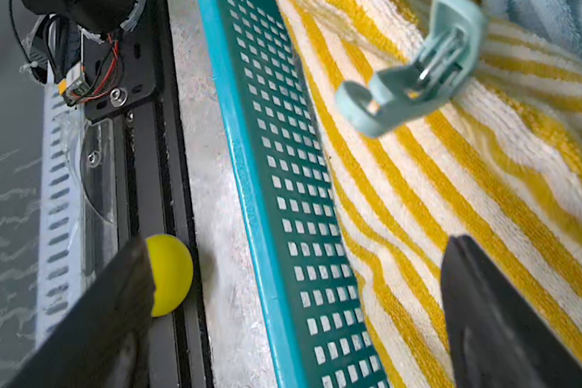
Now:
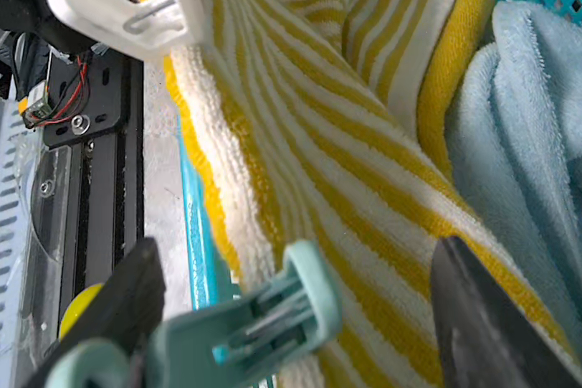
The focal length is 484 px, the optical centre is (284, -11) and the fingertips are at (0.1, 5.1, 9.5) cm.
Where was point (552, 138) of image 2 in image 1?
[570, 39]
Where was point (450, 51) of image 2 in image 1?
out of view
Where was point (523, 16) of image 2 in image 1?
out of view
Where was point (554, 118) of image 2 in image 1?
[571, 20]
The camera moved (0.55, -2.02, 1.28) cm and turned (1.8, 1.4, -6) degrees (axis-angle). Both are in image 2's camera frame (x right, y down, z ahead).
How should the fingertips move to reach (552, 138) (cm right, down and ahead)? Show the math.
Same point in image 1: (570, 39)
Lens distortion: small, but non-square pixels can throw off triangulation
Depth ~ 22.1 cm
Right of the camera ~ 12.2 cm
Down from the camera ~ 6.4 cm
Offset = (right, down, depth) - fingertips = (12.2, 6.4, 22.1) - (0.1, 5.1, 9.5) = (12.1, 1.3, 12.6) cm
Between the fingers? no
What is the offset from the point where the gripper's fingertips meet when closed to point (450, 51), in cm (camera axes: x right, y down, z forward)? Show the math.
Same point in image 1: out of view, so can't triangulate
Depth ~ 26.3 cm
Right of the camera ~ 9.0 cm
Down from the camera ~ 3.1 cm
Offset = (right, down, depth) - fingertips = (9.0, 3.1, 26.3) - (0.1, 5.1, 9.5) = (8.9, -2.0, 16.8) cm
Between the fingers? no
